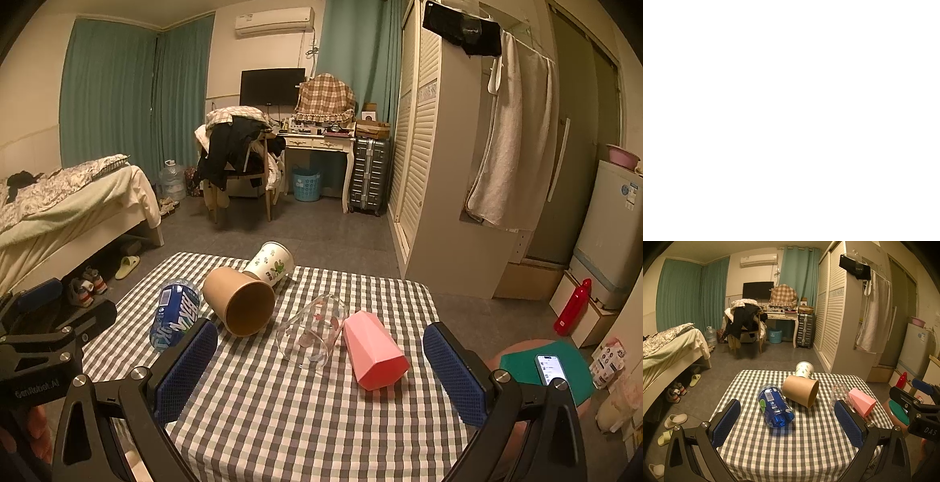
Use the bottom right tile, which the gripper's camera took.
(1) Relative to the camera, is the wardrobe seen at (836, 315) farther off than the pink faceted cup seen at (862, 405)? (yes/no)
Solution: yes
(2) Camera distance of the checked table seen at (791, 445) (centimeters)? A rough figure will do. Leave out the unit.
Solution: 22
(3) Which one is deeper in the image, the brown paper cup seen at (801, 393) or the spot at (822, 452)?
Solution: brown paper cup seen at (801, 393)
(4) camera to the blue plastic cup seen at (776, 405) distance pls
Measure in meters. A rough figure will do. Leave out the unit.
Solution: 0.25
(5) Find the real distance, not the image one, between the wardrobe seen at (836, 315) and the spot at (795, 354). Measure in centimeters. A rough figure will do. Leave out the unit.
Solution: 99
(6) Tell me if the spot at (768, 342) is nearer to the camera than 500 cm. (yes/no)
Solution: yes
